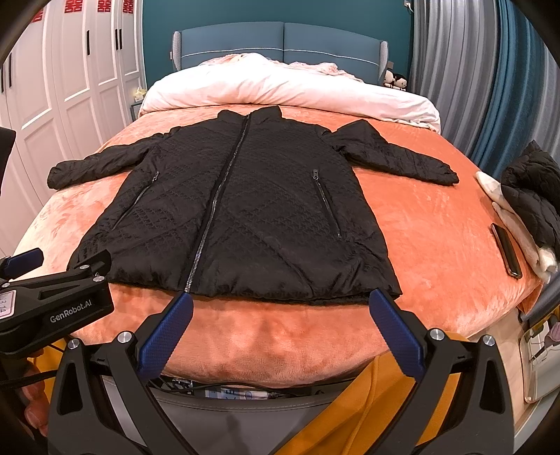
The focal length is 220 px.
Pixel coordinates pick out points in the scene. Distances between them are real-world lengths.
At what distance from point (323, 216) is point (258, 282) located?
155 millimetres

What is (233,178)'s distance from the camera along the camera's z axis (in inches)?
15.63

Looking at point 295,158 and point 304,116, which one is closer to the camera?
point 295,158

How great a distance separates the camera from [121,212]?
1.065 ft

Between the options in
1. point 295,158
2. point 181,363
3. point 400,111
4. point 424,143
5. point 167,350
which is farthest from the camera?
point 400,111

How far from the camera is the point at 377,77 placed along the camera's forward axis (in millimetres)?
1468

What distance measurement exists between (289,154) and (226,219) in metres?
0.232

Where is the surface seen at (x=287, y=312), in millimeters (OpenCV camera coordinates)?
(8, 99, 238)

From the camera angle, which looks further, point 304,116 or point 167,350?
point 304,116

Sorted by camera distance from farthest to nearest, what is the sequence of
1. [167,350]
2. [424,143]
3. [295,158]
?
1. [424,143]
2. [295,158]
3. [167,350]

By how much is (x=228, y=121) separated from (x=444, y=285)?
0.700 m

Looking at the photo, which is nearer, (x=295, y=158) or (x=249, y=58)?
(x=295, y=158)

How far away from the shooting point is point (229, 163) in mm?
444

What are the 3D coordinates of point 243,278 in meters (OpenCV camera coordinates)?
(-0.043, 0.061, 0.250)

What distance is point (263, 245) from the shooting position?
0.941 ft

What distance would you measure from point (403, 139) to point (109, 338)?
1040 mm

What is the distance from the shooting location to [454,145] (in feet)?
3.881

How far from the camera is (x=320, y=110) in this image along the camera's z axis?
0.899m

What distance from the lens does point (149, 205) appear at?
333mm

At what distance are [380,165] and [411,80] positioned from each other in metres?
2.026

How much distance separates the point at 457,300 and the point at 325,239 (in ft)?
0.803

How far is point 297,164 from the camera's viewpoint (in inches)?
17.22

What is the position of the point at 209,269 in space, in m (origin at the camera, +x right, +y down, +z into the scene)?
(-0.089, 0.052, 0.258)
